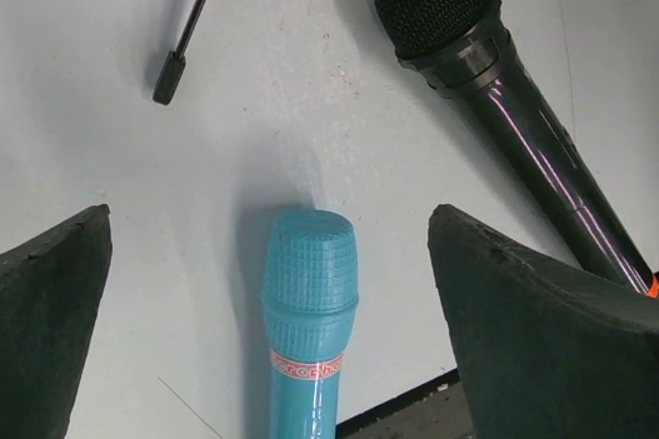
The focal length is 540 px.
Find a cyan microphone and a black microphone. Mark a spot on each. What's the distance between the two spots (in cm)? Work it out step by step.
Cyan microphone: pixel (309, 295), depth ≈ 23.1 cm
Black microphone: pixel (435, 4), depth ≈ 22.0 cm
Offset across the image ≈ 13.3 cm
Depth offset = 23.1 − 22.0 = 1.1 cm
Distance = √(offset across the image² + depth offset²) = √(13.3² + 1.1²) = 13.3 cm
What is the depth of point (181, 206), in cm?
25.0
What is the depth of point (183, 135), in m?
0.24
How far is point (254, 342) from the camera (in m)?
0.28
